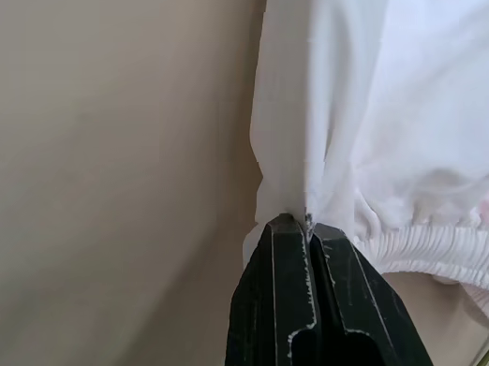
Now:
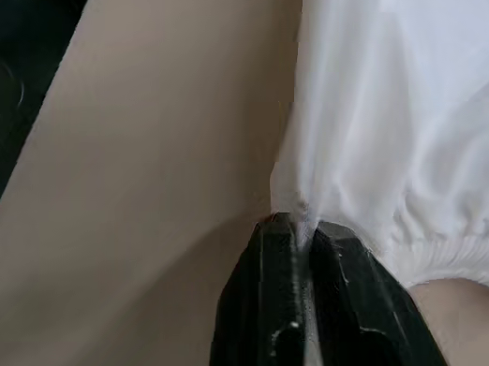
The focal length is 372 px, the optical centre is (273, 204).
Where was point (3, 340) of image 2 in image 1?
out of view
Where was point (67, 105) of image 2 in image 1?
out of view
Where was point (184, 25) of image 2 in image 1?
out of view
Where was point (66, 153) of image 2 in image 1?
out of view
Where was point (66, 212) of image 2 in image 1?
out of view
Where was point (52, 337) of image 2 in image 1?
out of view
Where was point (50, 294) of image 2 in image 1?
out of view
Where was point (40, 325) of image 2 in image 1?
out of view
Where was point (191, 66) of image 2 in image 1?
out of view
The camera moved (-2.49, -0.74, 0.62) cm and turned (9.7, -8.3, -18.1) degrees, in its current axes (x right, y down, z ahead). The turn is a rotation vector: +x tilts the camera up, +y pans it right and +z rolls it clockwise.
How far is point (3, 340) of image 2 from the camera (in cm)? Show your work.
Match in image 1: out of view, so can't triangulate
Estimated depth ≈ 9.2 cm
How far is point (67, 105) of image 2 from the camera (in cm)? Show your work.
Match in image 1: out of view, so can't triangulate
Estimated depth ≈ 9.2 cm
